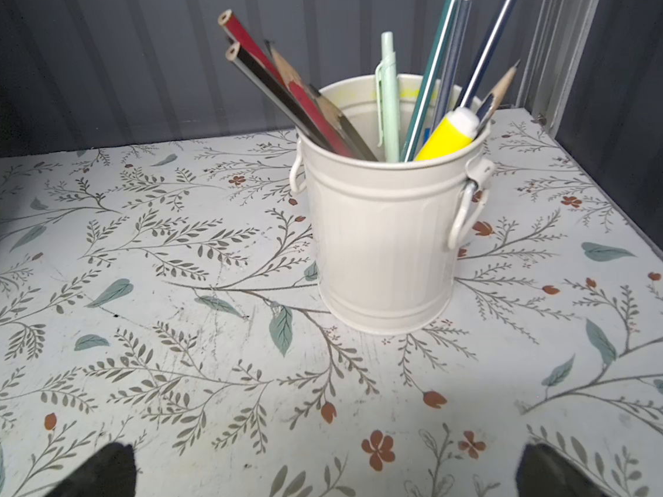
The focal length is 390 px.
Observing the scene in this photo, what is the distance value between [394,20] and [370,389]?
0.351 m

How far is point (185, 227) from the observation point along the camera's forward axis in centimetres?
32.8

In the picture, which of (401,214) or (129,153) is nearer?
(401,214)

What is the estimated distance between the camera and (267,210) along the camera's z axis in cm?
33.7

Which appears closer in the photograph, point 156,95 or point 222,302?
point 222,302

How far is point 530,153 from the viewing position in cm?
36.8

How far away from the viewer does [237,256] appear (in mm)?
300

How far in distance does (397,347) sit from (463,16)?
0.174 m

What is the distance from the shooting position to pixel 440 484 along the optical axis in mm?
186

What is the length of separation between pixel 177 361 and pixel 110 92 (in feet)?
1.073

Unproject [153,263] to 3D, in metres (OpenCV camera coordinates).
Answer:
(-0.137, 0.011, 0.301)

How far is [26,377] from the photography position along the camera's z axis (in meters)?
0.239

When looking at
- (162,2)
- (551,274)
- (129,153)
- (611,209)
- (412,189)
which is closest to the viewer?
(412,189)

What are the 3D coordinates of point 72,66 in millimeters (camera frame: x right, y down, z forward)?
(-271, -178, 406)

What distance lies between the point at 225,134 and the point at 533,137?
339mm

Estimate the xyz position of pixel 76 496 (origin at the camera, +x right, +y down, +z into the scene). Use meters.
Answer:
(-0.049, 0.045, 0.076)

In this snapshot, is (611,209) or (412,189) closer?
(412,189)

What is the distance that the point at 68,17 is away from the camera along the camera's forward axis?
0.377 m

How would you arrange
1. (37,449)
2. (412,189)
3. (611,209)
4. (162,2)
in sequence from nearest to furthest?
(412,189) < (37,449) < (611,209) < (162,2)

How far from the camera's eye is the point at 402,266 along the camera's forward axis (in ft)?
0.674

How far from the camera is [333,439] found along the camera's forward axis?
202 mm

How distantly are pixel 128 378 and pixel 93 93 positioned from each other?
33.1 centimetres

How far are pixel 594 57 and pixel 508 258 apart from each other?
247 mm
